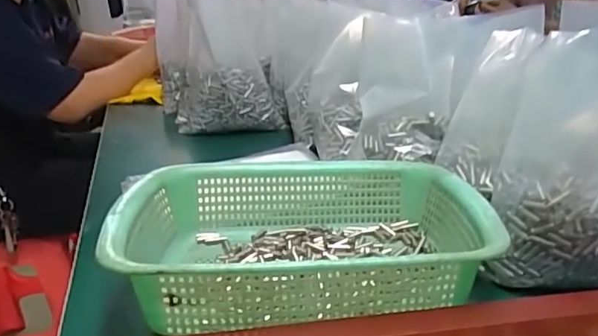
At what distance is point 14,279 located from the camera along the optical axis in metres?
1.594

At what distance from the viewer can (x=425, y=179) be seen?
1.743 feet

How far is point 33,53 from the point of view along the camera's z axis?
1.082 m

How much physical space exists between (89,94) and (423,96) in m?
0.811

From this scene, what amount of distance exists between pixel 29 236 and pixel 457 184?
1127 mm

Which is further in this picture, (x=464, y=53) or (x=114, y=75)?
(x=114, y=75)

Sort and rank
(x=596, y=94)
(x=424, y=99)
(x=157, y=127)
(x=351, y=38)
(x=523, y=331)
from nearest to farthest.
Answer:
(x=523, y=331), (x=596, y=94), (x=424, y=99), (x=351, y=38), (x=157, y=127)

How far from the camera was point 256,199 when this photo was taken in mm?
551

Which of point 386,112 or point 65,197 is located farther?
point 65,197

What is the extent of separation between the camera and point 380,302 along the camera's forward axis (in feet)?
1.213

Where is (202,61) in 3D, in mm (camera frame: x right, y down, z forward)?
(-181, -203, 1046)

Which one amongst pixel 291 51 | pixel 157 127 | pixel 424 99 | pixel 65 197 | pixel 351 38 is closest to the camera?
pixel 424 99

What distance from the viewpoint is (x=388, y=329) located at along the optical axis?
1.112 ft

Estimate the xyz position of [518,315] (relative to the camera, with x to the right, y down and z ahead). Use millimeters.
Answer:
(151, 101, 344)

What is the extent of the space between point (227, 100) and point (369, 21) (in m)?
0.312

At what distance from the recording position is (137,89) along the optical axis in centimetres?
124.0

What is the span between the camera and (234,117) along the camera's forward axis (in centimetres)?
91.2

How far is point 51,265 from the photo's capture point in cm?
133.0

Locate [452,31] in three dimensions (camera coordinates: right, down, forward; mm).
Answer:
(173, -153, 586)

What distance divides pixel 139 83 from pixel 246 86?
46.8 cm

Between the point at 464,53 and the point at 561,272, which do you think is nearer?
the point at 561,272

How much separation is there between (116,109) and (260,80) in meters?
0.386

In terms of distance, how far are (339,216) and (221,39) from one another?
1.784 ft
